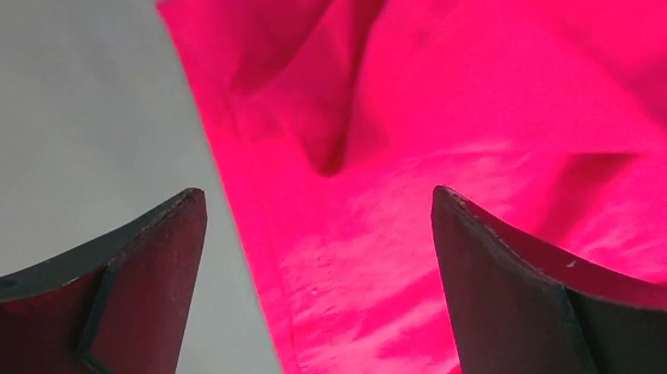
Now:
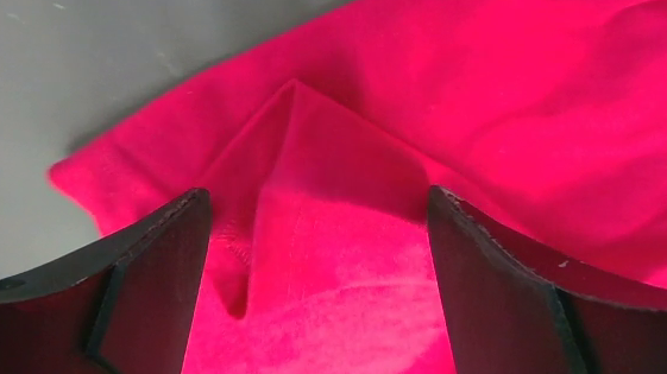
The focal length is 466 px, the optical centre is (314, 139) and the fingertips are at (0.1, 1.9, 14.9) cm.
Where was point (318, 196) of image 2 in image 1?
[425, 49]
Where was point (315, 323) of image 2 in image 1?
[392, 196]
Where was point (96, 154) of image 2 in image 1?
out of view
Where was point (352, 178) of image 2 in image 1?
[459, 32]
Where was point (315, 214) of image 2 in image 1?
[417, 74]
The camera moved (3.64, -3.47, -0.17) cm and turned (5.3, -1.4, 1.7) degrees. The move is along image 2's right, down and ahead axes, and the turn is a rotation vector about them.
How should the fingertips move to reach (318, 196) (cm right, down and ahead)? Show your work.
Match in image 1: (425, 49)
Lens distortion: small
Corrected for the turn = (425, 49) rotated by (-5.3, 1.4, -1.7) degrees = (433, 89)
Disparity in x = 433 − 318 = 115 px
Pixels from centre = 433 − 314 = 119 px
Depth = (focal length × move right − pixels from centre × move ahead) ÷ disparity = (466 × 3.64 − 119 × (-0.17)) ÷ 115 = (1696.24 − (-20.23)) ÷ 115 = 1716.47 ÷ 115 = 14.9 cm
Right of the camera = (x − centre x) × depth ÷ focal length = (318 − 314) × 14.9 ÷ 466 = 0.1 cm
Down from the camera = (y − centre y) × depth ÷ focal length = (196 − 139) × 14.9 ÷ 466 = 1.8 cm
Offset = (right, down, depth) − fingertips = (0.1, 1.8, 14.9) − (0.1, 1.9, 14.9) = (0.0, -0.1, 0.0) cm
Would closing now pinch that exact spot? yes
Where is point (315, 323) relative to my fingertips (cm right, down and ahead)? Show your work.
Match in image 1: (392, 196)
Lens distortion: small
Corrected for the turn = (392, 196) rotated by (-5.3, 1.4, -1.7) degrees = (407, 238)
Disparity in x = 407 − 315 = 92 px
Pixels from centre = 407 − 314 = 93 px
Depth = (focal length × move right − pixels from centre × move ahead) ÷ disparity = (466 × 3.64 − 93 × (-0.17)) ÷ 92 = (1696.24 − (-15.81)) ÷ 92 = 1712.05 ÷ 92 = 18.6 cm
Right of the camera = (x − centre x) × depth ÷ focal length = (315 − 314) × 18.6 ÷ 466 = 0.0 cm
Down from the camera = (y − centre y) × depth ÷ focal length = (323 − 139) × 18.6 ÷ 466 = 7.3 cm
Offset = (right, down, depth) − fingertips = (0.0, 7.3, 18.6) − (0.1, 1.9, 14.9) = (-0.1, 5.4, 3.7) cm
Would closing now pinch that exact spot? no
